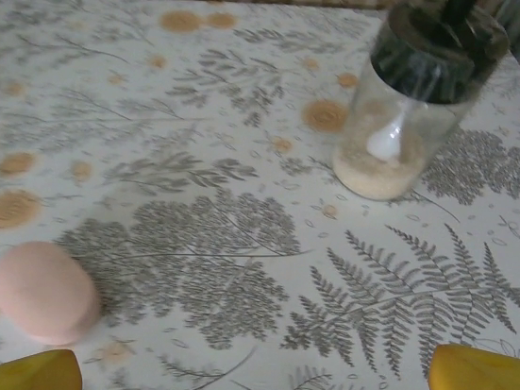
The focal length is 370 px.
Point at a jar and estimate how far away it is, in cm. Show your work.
Location: (415, 99)
Opposite edges: (365, 65), (456, 123)
Span in pixels = √((456 − 365)² + (123 − 65)²) = 108 px
True span ≈ 6.0 cm
Depth = focal length × true span ÷ span in pixels = 370 × 6.0 ÷ 108 = 20.6 cm
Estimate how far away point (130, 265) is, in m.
0.222
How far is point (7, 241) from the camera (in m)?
0.224
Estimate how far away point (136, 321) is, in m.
0.205
